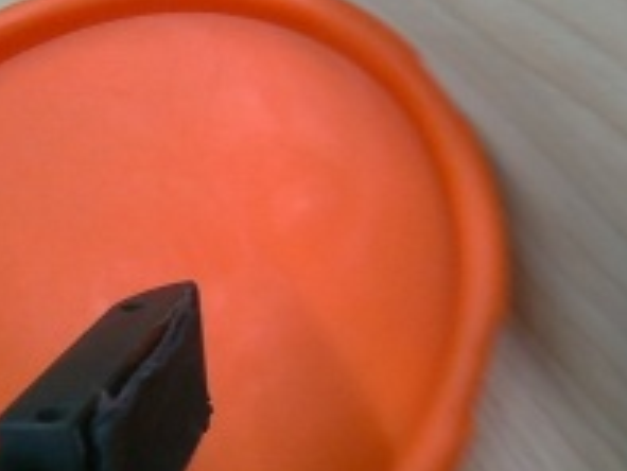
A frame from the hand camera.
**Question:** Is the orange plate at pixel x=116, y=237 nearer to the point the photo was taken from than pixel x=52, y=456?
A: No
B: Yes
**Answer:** A: No

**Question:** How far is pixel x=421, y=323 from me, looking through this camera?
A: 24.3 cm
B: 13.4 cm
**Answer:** B: 13.4 cm

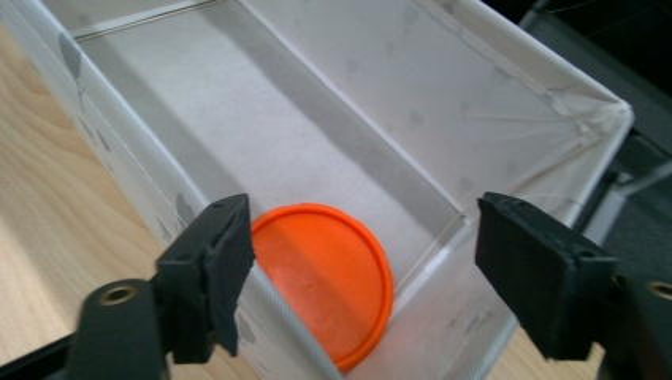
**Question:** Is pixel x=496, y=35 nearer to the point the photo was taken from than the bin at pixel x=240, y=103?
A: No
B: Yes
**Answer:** B: Yes

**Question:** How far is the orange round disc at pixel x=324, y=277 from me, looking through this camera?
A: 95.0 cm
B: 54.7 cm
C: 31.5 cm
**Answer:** C: 31.5 cm

